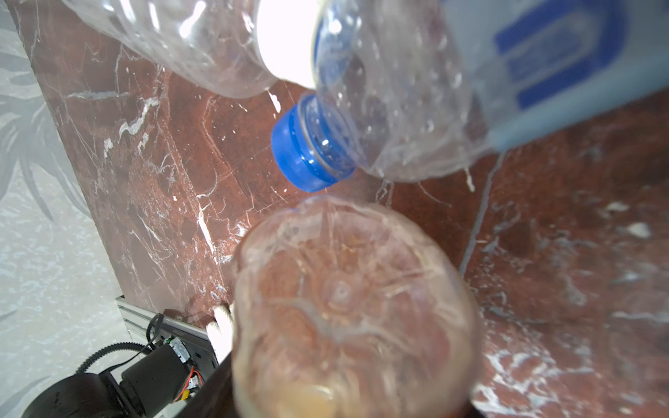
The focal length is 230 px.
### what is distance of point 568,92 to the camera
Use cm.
3.7 centimeters

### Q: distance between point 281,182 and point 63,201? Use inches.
23.1 inches

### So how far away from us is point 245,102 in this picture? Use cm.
15.0 centimeters

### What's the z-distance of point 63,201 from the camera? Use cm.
46.7 centimeters

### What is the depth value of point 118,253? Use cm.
40.6 centimeters

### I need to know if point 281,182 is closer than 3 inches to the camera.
no

